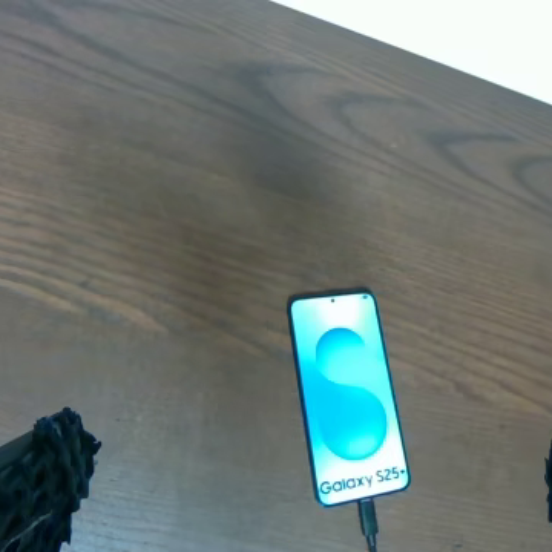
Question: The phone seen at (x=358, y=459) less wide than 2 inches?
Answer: No.

